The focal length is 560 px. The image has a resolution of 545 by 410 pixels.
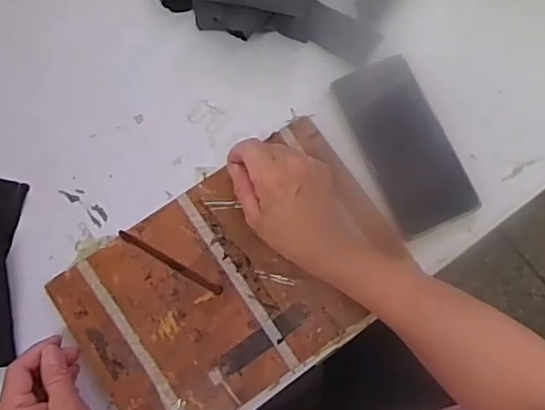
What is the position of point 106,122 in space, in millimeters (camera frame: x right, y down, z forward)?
(-160, -79, 554)

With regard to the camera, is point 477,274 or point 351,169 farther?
point 477,274

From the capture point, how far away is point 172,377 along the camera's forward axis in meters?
0.472

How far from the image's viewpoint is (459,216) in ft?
1.607

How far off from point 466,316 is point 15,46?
493mm

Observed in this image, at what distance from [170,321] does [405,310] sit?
7.89 inches

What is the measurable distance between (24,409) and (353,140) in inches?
13.69

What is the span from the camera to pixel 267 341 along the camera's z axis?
0.474 meters

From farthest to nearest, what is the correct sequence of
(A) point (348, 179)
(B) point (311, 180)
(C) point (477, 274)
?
(C) point (477, 274) → (A) point (348, 179) → (B) point (311, 180)

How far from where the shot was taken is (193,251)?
494 mm

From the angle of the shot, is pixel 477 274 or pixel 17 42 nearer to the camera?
pixel 17 42

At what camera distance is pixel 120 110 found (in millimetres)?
554

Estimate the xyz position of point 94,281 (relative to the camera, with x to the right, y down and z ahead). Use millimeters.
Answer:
(-155, 67, 499)

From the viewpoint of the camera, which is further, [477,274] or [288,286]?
[477,274]

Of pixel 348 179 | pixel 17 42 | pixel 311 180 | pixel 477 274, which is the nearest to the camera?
pixel 311 180

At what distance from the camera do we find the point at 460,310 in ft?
1.315

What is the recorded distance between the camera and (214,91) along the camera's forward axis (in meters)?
0.546

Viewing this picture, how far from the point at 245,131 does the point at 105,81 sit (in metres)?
0.147

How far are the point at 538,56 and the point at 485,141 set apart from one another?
0.349 ft

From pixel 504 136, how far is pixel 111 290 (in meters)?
0.383

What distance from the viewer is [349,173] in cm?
51.2

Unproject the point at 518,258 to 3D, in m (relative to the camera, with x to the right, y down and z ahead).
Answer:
(0.567, 0.125, 1.277)

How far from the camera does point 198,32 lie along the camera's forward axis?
1.821 ft
